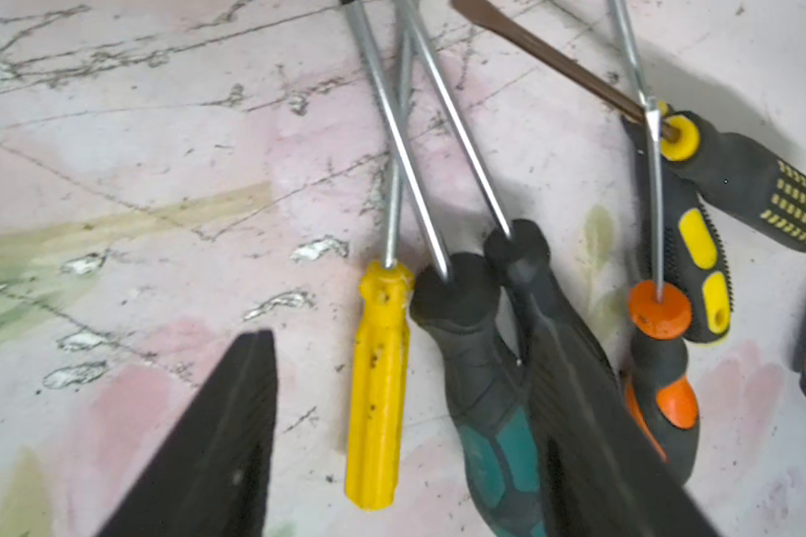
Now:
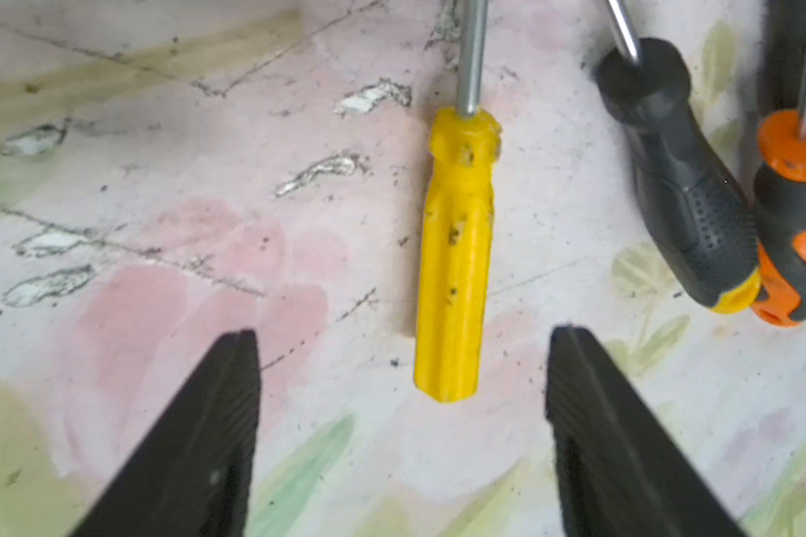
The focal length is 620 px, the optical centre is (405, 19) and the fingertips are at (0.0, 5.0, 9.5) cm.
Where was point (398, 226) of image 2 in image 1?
[336, 354]
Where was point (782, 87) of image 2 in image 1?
[649, 260]
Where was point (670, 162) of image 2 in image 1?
[537, 317]
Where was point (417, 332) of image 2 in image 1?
[347, 448]
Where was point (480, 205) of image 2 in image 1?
[395, 337]
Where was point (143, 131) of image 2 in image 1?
[155, 262]
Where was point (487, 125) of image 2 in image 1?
[400, 275]
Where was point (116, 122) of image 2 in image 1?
[138, 254]
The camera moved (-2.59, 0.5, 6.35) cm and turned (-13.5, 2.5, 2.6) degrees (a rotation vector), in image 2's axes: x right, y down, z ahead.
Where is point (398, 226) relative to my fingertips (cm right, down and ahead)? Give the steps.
Same point in image 1: (336, 354)
Lens distortion: small
With the camera's turn undone = (336, 354) rotated by (13.5, -2.5, -2.6) degrees = (327, 188)
Parallax in x = 327 − 398 = -71 px
Pixels from centre = 327 − 405 = -78 px
Depth = (focal length × move right − pixels from centre × move ahead) ÷ parallax = (620 × (-2.59) − (-78) × 6.35) ÷ (-71) = (-1605.8 − (-495.3)) ÷ (-71) = -1110.5 ÷ (-71) = 15.6 cm
Right of the camera ≈ -0.2 cm
Down from the camera ≈ 4.9 cm
Offset = (right, down, depth) − fingertips = (-0.2, 4.9, 15.6) − (0.0, 5.0, 9.5) = (-0.2, -0.1, 6.1) cm
Is that point where the fingertips would close? no
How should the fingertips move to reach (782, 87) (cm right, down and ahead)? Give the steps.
Same point in image 1: (649, 260)
Lens distortion: small
With the camera's turn undone = (649, 260) rotated by (13.5, -2.5, -2.6) degrees = (612, 91)
Parallax in x = 612 − 782 = -170 px
Pixels from centre = 612 − 405 = 207 px
Depth = (focal length × move right − pixels from centre × move ahead) ÷ parallax = (620 × (-2.59) − 207 × 6.35) ÷ (-170) = (-1605.8 − 1314.45) ÷ (-170) = -2920.25 ÷ (-170) = 17.2 cm
Right of the camera = (x − centre x) × depth ÷ focal length = (782 − 405) × 17.2 ÷ 620 = 10.5 cm
Down from the camera = (y − centre y) × depth ÷ focal length = (87 − 19) × 17.2 ÷ 620 = 1.9 cm
Offset = (right, down, depth) − fingertips = (10.5, 1.9, 17.2) − (0.0, 5.0, 9.5) = (10.5, -3.1, 7.7) cm
Is that point where the fingertips would close? no
